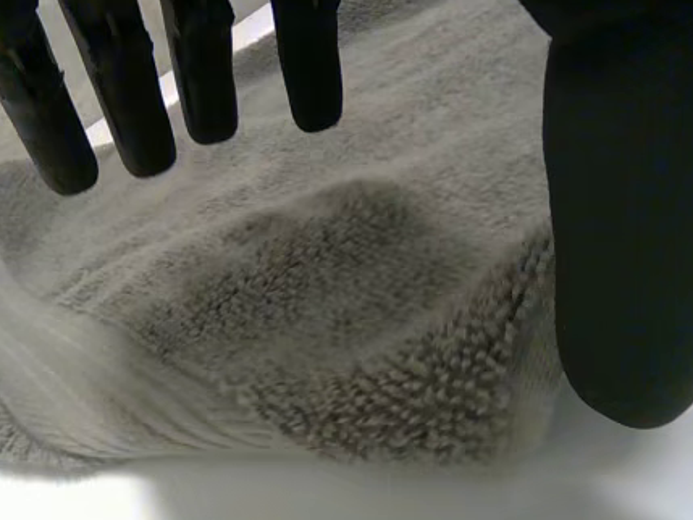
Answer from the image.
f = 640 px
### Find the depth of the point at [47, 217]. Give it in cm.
34.2 cm or so.

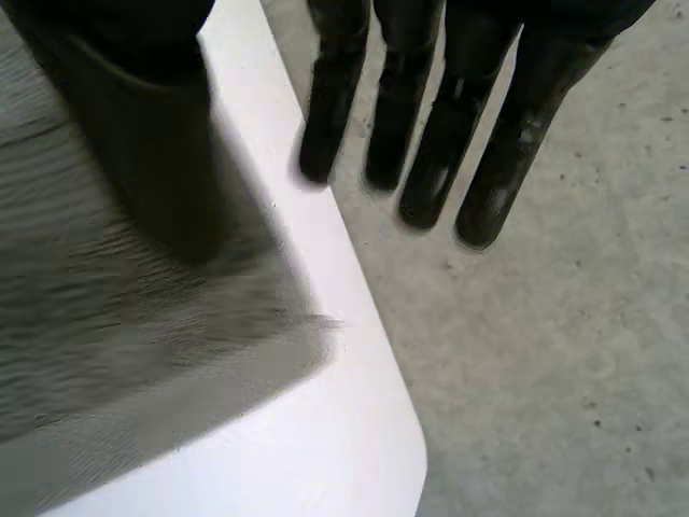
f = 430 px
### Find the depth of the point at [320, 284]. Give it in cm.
44.7 cm or so.

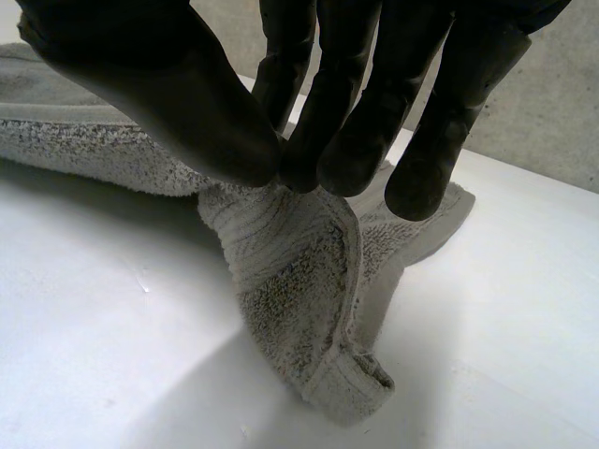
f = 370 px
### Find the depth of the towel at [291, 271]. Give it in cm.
16.6 cm or so.

